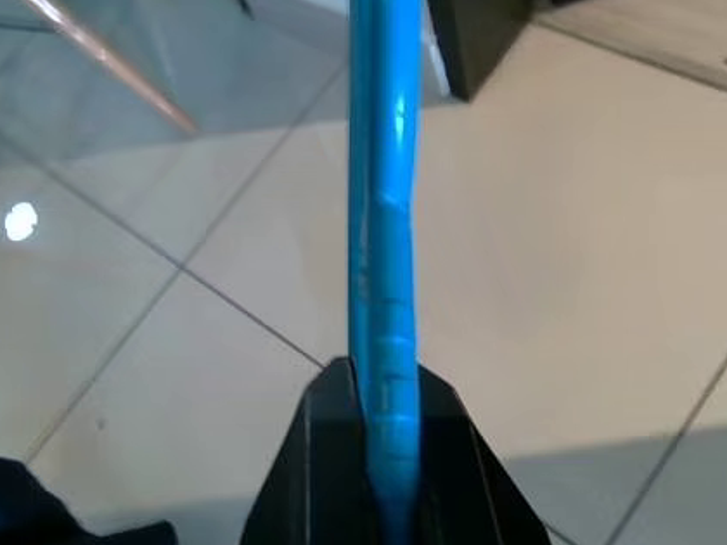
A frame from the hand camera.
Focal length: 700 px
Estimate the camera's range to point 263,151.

Looks like 1.020m.

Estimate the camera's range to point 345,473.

Looks like 0.072m.

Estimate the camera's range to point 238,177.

Looks like 1.012m.

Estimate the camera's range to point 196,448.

Looks like 0.858m.

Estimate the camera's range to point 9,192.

Looks like 1.097m.

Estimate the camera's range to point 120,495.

Looks like 0.855m.

